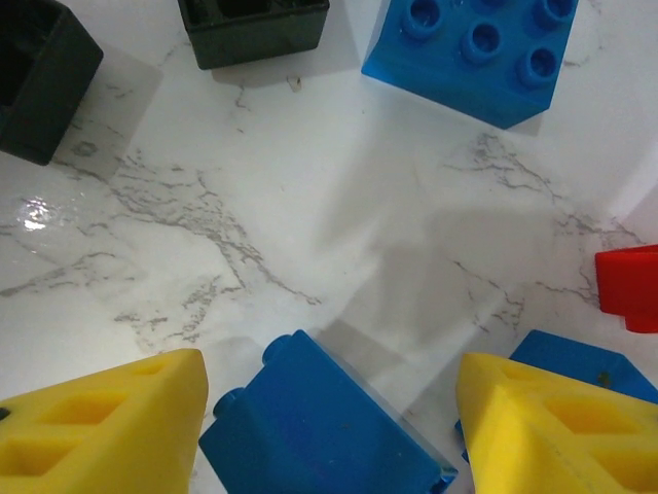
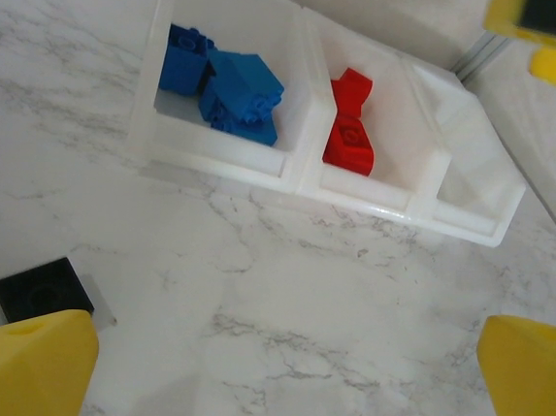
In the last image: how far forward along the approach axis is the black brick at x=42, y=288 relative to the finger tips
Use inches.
2.5 inches.

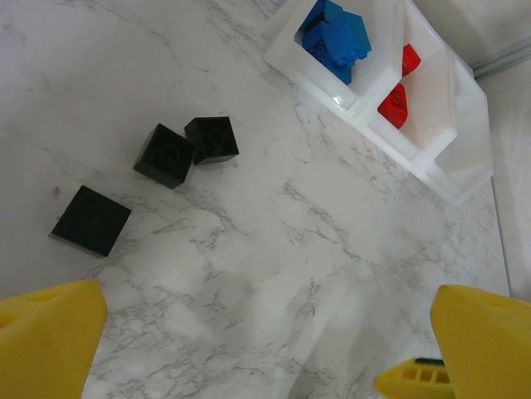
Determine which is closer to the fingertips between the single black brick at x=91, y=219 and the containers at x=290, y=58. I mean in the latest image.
The single black brick.

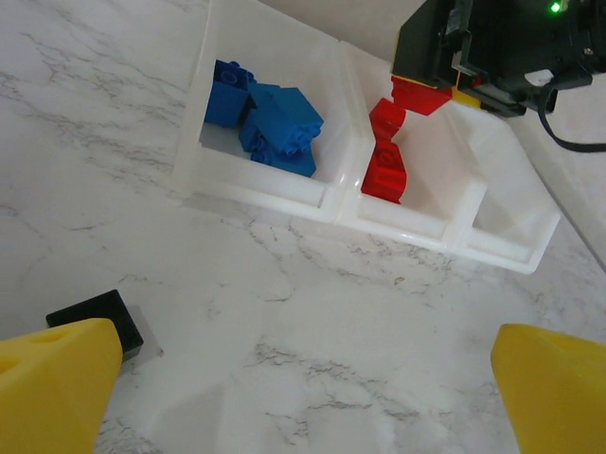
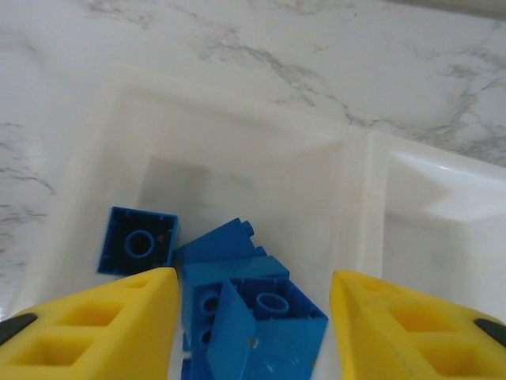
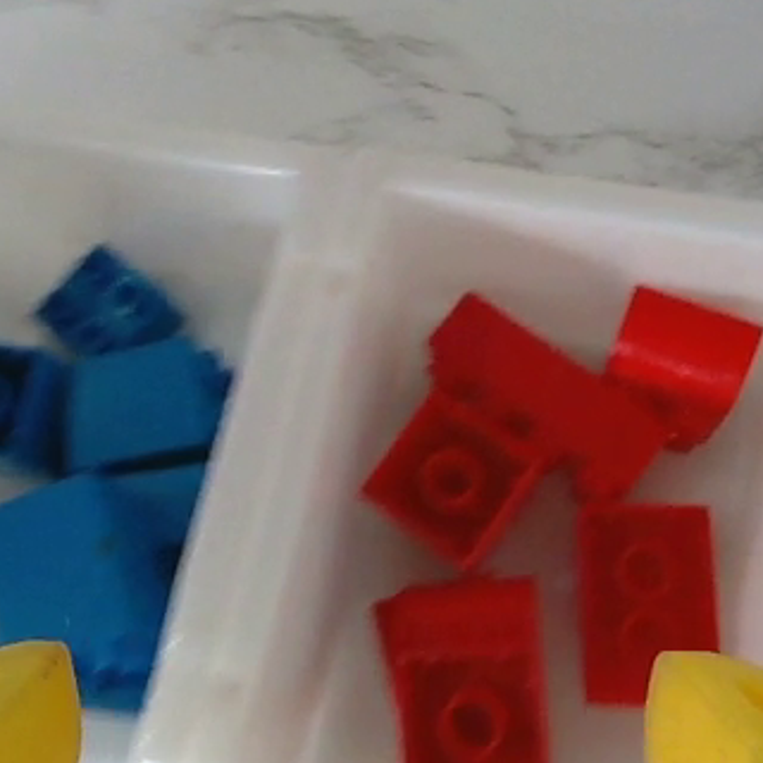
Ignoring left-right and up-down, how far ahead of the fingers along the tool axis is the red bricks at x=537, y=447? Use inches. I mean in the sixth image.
5.1 inches.

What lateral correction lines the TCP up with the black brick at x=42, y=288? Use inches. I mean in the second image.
Left by 4.4 inches.

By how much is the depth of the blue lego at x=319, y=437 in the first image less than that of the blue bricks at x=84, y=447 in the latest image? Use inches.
6.5 inches.

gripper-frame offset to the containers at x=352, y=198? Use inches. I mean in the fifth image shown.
Right by 1.6 inches / up by 0.1 inches / forward by 1.9 inches.

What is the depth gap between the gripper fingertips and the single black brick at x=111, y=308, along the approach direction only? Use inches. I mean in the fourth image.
2.6 inches.

